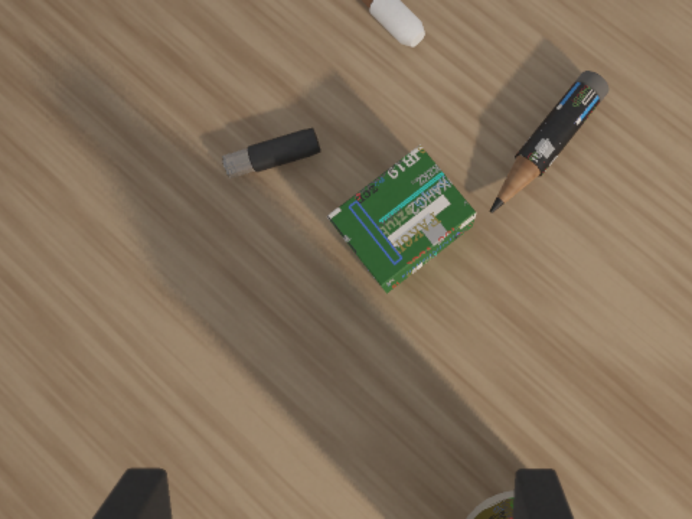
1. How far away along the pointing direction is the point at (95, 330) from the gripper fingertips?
It's 22.6 centimetres.
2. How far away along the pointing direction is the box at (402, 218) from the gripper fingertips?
It's 20.9 centimetres.
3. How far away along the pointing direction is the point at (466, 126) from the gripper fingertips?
It's 26.6 centimetres.
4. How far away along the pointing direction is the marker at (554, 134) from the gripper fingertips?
It's 24.2 centimetres.
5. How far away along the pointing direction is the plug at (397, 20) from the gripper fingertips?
It's 28.0 centimetres.
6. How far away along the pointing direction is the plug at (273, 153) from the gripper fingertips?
It's 25.2 centimetres.
